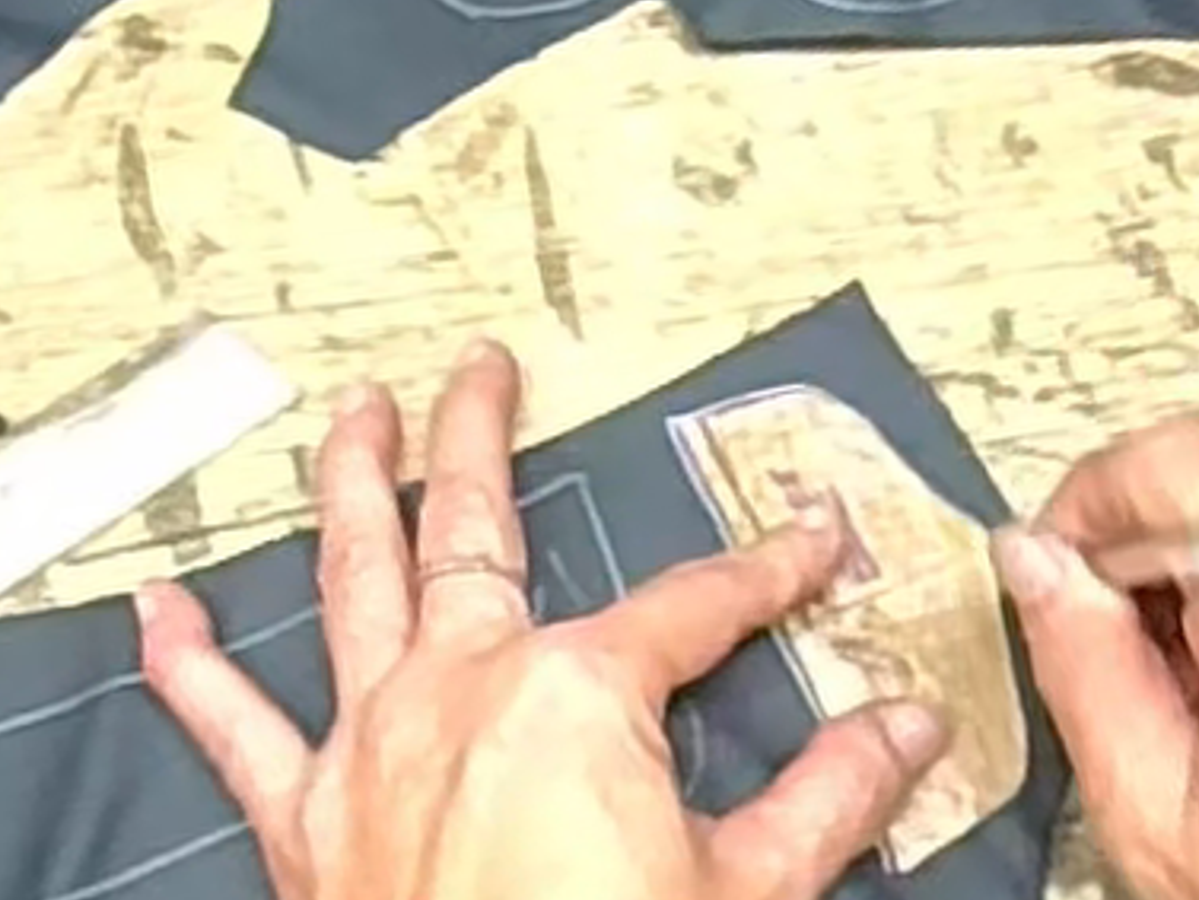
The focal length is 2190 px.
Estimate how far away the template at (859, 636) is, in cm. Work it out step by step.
Endpoints: (776, 387), (996, 816)
True size: about 8.9 cm
Size in the image = sqrt((996 - 776)^2 + (816 - 387)^2) = 482 px
Depth = focal length * true size / size in the image = 2190 * 8.9 / 482 = 40.4 cm
